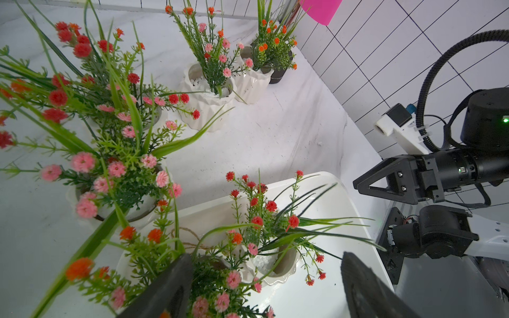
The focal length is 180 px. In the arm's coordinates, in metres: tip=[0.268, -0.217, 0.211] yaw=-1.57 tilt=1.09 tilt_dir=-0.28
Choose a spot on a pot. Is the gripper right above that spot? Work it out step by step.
Pot: pixel (204, 102)
Going straight down, the gripper lands at: (225, 265)
Offset right in the image ≈ -0.039 m
Offset up in the image ≈ 0.208 m
Image right, in the arm's axes = (cos(yaw), sin(yaw)) = (cos(-1.57), sin(-1.57)) = (0.001, -1.000)
Image up, in the arm's axes = (-sin(yaw), cos(yaw)) = (1.000, 0.001)
Move = offset right * image right + offset up * image up = -0.039 * (0.001, -1.000) + 0.208 * (1.000, 0.001) = (0.208, 0.039) m
Goal = tip + move = (0.268, -0.217) + (0.208, 0.039) = (0.476, -0.178) m
Distance to move = sqrt(0.208^2 + 0.039^2) = 0.212 m
Lined up (within 0.02 m)? 0.212 >= 0.02, so no
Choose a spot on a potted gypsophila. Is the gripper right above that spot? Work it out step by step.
Potted gypsophila: pixel (207, 76)
Going straight down, the gripper lands at: (225, 265)
Offset right in the image ≈ -0.044 m
Offset up in the image ≈ 0.231 m
Image right, in the arm's axes = (cos(yaw), sin(yaw)) = (cos(-1.57), sin(-1.57)) = (0.001, -1.000)
Image up, in the arm's axes = (-sin(yaw), cos(yaw)) = (1.000, 0.001)
Move = offset right * image right + offset up * image up = -0.044 * (0.001, -1.000) + 0.231 * (1.000, 0.001) = (0.231, 0.044) m
Goal = tip + move = (0.268, -0.217) + (0.231, 0.044) = (0.499, -0.173) m
Distance to move = sqrt(0.231^2 + 0.044^2) = 0.235 m
Lined up (within 0.02 m)? 0.235 >= 0.02, so no
